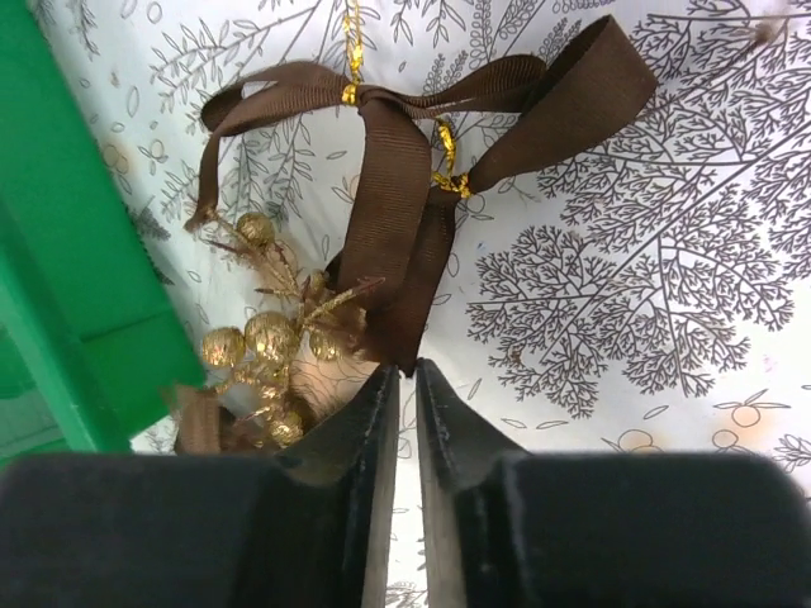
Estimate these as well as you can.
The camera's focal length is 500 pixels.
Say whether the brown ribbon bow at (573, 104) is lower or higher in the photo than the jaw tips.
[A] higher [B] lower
[A] higher
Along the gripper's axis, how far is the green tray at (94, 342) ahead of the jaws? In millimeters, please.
13 millimeters
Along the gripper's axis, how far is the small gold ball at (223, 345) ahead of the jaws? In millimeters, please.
13 millimeters
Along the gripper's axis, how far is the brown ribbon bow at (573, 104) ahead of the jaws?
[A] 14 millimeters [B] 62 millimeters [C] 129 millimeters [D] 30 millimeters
[D] 30 millimeters
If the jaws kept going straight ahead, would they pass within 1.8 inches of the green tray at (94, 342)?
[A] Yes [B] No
[B] No
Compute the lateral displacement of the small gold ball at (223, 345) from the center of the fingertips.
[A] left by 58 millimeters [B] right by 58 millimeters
[A] left by 58 millimeters
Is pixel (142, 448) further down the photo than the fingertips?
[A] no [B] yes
[B] yes
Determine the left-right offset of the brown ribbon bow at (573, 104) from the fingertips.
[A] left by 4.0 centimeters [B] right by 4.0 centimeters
[B] right by 4.0 centimeters
